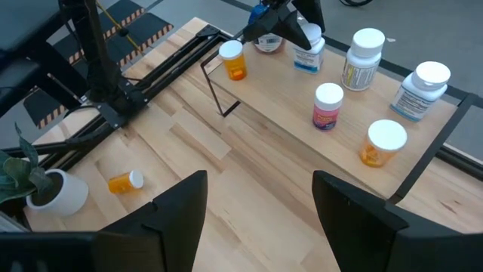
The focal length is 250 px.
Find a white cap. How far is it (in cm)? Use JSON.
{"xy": [367, 38], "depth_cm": 35.2}
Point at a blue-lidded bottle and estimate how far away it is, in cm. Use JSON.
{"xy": [269, 44], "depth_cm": 49.1}
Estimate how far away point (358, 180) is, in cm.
35.9
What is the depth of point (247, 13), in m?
2.247
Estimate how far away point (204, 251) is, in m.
0.487
